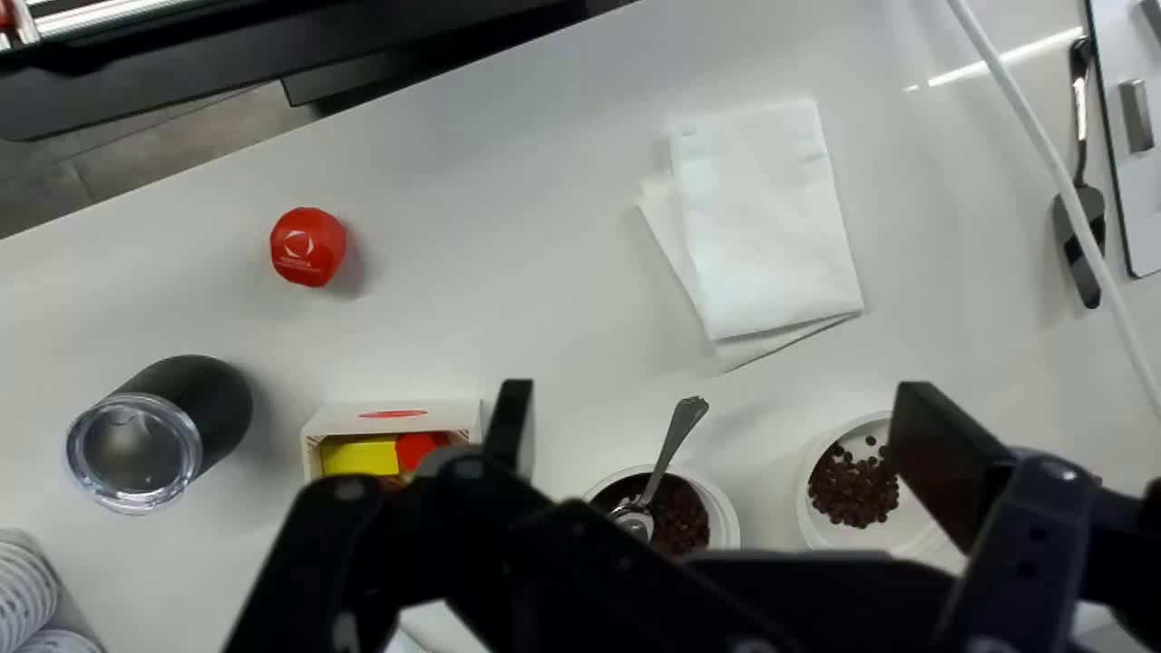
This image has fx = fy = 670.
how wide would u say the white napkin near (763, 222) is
Probably around 15.1 cm.
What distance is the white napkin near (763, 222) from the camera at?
The camera is 54.5 cm from the white napkin near (763, 222).
